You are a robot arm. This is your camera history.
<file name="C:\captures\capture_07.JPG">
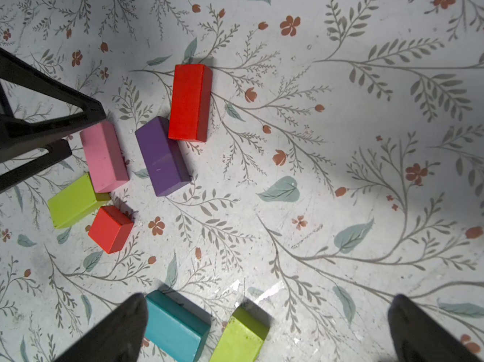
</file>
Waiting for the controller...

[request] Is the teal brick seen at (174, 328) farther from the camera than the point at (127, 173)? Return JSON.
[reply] {"value": false}
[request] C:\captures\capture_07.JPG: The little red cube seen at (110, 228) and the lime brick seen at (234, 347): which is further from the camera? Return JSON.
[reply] {"value": "little red cube"}
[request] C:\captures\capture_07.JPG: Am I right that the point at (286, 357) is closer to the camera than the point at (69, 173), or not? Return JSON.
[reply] {"value": true}
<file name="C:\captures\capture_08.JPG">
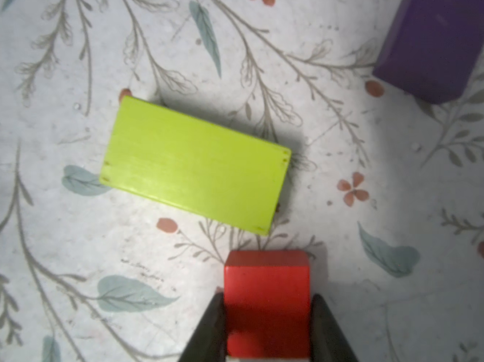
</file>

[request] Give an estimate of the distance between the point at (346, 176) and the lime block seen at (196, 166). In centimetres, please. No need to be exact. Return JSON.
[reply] {"value_cm": 6}
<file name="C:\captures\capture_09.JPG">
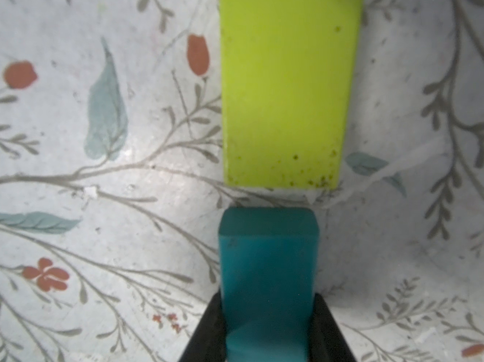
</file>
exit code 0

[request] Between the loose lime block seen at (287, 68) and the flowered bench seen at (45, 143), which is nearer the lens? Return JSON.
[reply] {"value": "loose lime block"}
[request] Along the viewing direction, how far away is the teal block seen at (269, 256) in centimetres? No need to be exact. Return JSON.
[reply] {"value_cm": 7}
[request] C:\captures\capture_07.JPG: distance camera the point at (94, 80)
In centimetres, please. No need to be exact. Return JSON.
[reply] {"value_cm": 27}
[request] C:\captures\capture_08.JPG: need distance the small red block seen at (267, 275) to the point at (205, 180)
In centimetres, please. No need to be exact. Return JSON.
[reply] {"value_cm": 4}
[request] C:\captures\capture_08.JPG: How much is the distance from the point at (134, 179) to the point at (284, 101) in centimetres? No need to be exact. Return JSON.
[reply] {"value_cm": 6}
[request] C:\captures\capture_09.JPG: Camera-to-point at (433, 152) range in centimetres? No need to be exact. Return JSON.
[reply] {"value_cm": 7}
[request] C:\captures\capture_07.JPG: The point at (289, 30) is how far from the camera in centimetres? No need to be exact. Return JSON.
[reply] {"value_cm": 19}
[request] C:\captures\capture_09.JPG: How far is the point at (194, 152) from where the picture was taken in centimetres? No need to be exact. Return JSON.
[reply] {"value_cm": 8}
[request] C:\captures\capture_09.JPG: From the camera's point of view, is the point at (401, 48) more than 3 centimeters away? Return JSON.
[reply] {"value": true}
